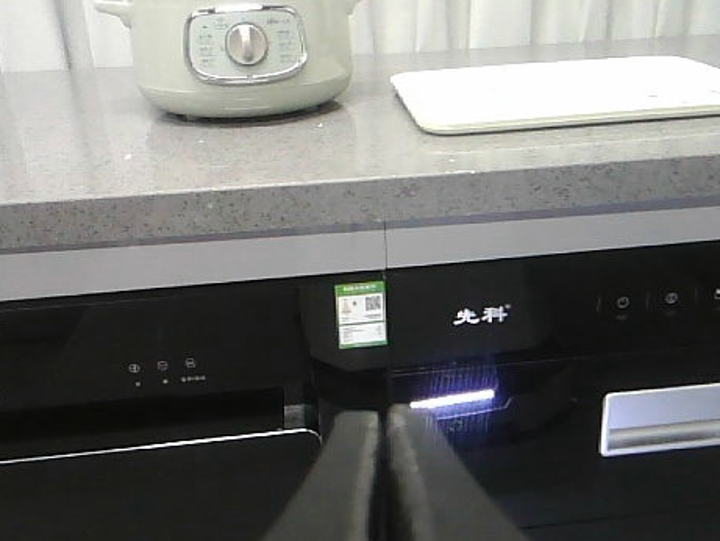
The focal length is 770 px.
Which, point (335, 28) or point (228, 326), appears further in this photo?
point (335, 28)

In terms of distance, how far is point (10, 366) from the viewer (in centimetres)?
68.3

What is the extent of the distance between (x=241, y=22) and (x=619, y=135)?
37.5cm

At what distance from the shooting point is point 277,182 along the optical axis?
25.22 inches

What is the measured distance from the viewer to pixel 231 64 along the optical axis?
76.8cm

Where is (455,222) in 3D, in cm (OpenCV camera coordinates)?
(8.2, -4.1, 66.6)

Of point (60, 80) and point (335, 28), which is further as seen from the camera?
point (60, 80)

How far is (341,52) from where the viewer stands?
84.1 centimetres

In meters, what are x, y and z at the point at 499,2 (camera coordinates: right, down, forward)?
(0.216, -0.417, 1.201)

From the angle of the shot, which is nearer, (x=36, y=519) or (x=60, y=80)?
(x=36, y=519)

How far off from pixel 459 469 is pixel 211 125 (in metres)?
0.758

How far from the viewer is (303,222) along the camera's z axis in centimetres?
64.9

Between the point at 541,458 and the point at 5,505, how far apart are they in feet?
1.687

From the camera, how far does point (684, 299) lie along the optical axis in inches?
28.50

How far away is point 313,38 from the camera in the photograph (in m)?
0.795

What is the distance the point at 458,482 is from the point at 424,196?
1.839 ft

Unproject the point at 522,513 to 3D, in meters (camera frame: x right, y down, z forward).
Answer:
(0.170, 0.255, 0.813)

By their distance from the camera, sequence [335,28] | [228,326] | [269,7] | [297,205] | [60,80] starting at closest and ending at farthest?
[297,205] → [228,326] → [269,7] → [335,28] → [60,80]

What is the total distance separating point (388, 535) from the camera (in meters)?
0.112

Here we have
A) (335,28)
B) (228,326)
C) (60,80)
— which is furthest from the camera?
(60,80)

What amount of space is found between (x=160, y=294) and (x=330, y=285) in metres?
0.146

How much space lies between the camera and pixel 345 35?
852 millimetres

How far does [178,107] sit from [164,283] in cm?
23.3
